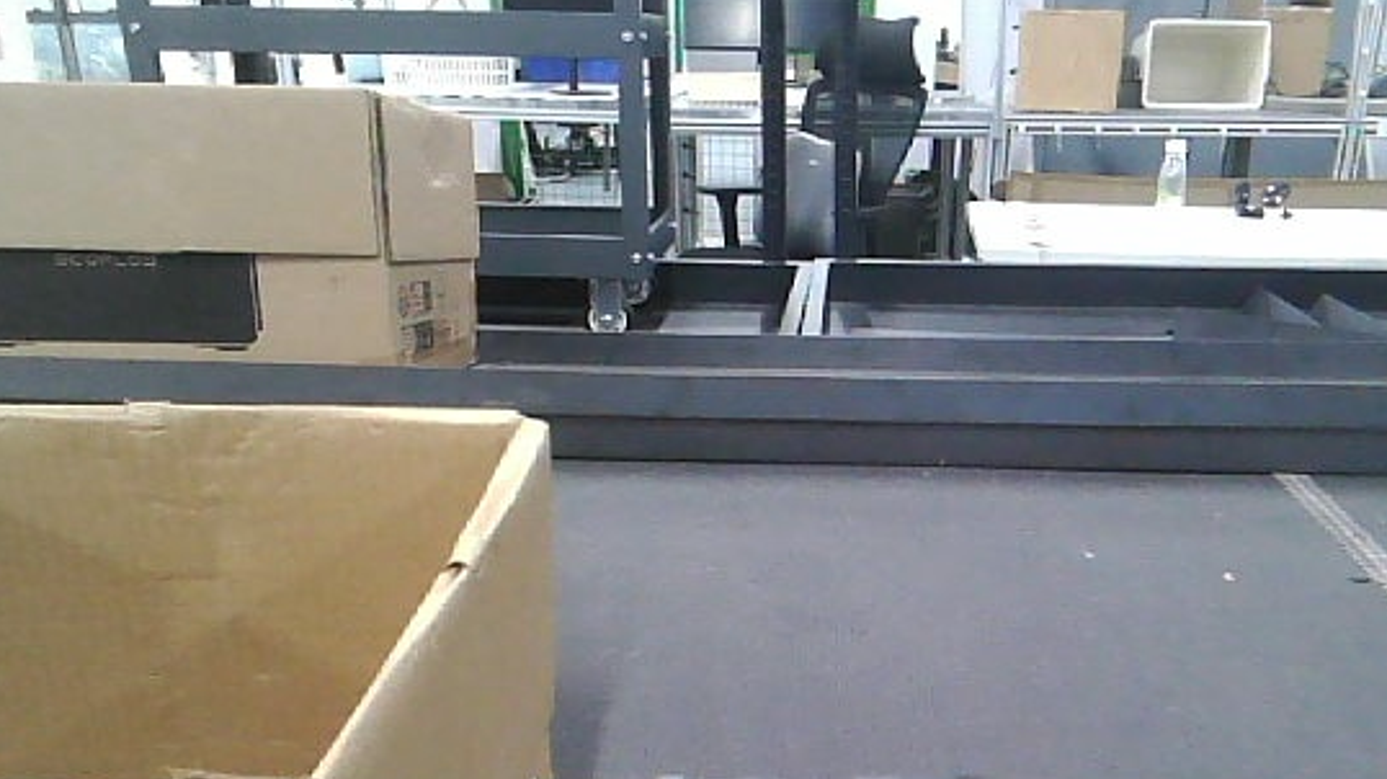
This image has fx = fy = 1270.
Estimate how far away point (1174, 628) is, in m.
0.79
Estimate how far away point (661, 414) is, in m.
1.03
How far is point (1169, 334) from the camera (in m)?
1.86
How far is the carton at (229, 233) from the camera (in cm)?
100.6
